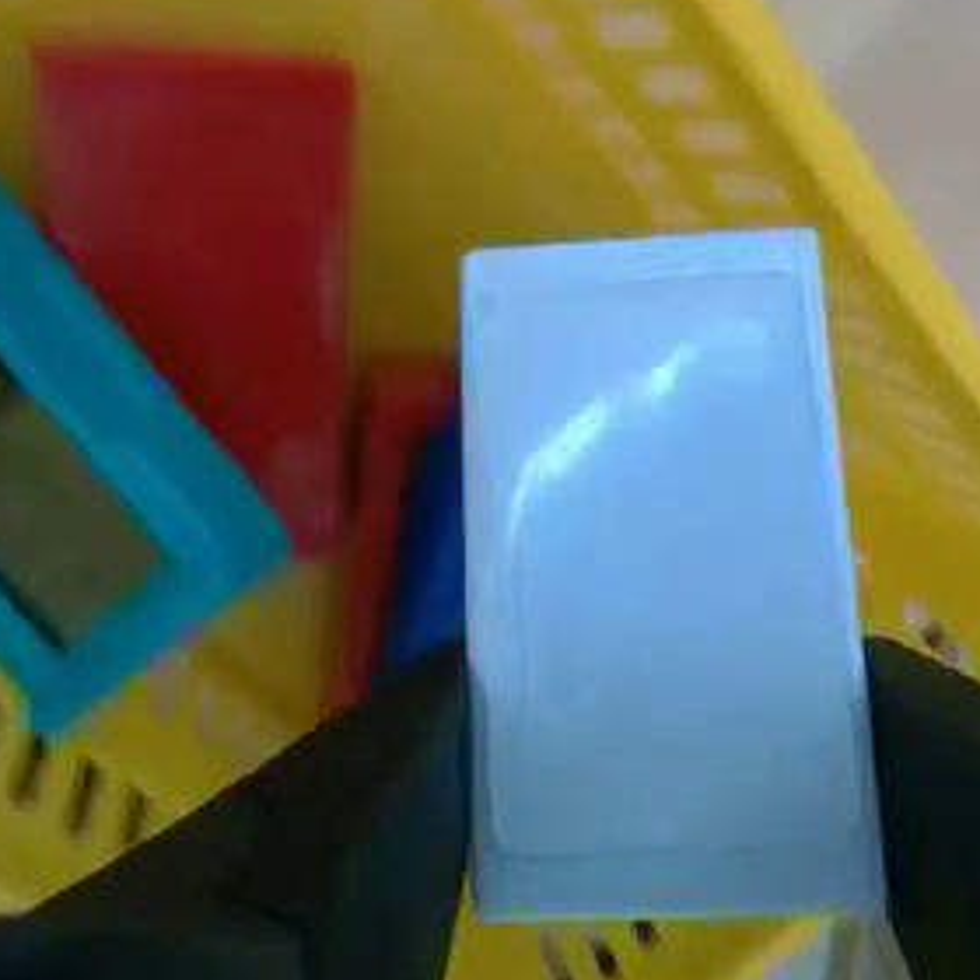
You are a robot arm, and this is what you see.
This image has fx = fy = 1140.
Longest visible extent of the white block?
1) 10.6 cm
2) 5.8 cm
2

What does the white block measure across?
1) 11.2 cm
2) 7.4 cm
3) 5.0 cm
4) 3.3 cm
4

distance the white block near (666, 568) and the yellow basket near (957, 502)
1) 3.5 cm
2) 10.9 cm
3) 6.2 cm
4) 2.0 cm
3

